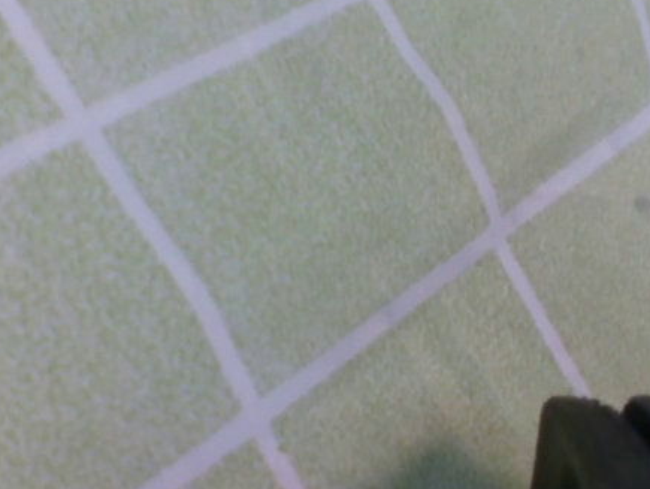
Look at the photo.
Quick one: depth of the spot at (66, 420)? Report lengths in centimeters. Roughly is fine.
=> 9 cm
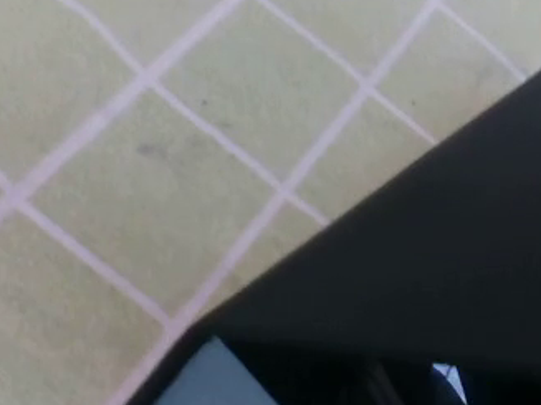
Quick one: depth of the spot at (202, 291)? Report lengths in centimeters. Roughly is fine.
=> 20 cm
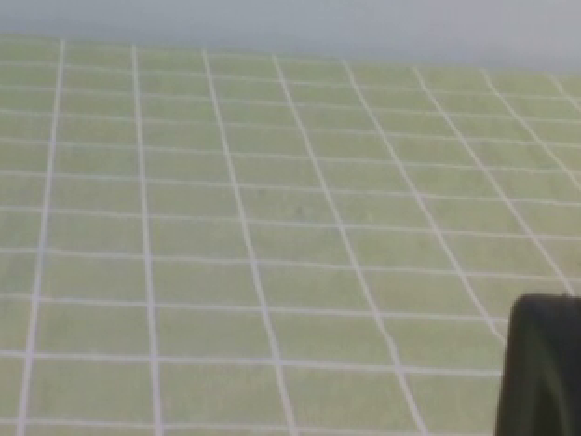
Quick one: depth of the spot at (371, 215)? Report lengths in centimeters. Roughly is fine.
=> 62 cm
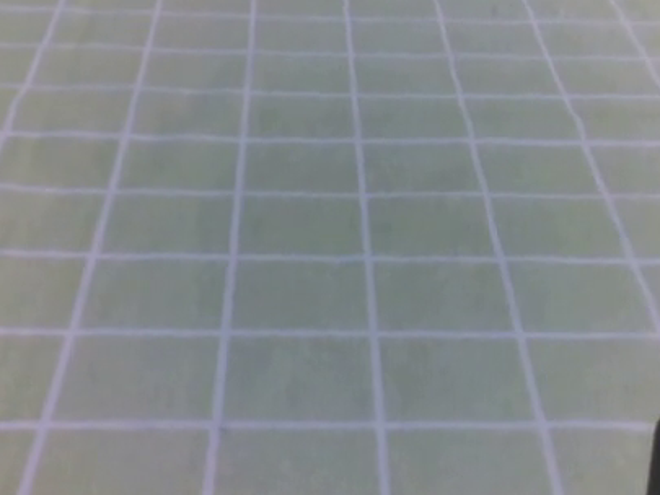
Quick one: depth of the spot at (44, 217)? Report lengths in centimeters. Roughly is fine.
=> 40 cm
